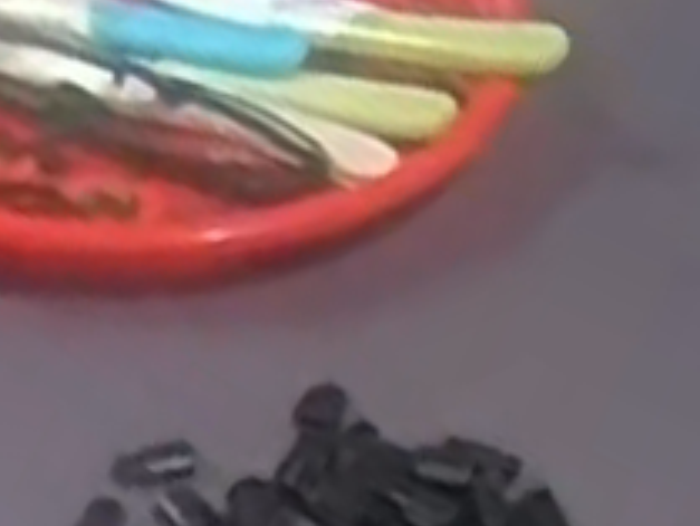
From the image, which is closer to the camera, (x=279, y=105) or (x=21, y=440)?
(x=21, y=440)

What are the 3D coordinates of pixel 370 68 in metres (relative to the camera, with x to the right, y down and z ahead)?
(0.006, -0.064, 0.686)

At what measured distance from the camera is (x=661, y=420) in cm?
75.5

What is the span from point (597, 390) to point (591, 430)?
0.69 inches

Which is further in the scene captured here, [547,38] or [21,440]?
[547,38]

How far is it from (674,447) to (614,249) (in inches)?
3.45

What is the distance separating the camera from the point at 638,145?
2.337ft

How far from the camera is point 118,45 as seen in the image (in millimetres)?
684

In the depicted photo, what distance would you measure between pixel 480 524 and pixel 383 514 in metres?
0.025

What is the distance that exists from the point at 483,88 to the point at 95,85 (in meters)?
0.124

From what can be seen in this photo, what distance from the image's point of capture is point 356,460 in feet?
1.766

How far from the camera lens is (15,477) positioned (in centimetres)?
53.4

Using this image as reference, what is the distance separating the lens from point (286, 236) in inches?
24.35

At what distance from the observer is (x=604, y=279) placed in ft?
2.379

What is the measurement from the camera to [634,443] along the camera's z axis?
0.752 meters

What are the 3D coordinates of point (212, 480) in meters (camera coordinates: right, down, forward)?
(-0.036, 0.057, 0.543)

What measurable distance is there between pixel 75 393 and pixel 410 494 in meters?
0.097

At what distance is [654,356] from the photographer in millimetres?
741

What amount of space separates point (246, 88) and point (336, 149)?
40 millimetres

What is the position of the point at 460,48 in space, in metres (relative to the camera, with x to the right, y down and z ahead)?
(0.035, -0.069, 0.674)

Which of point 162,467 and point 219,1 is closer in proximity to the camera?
point 162,467
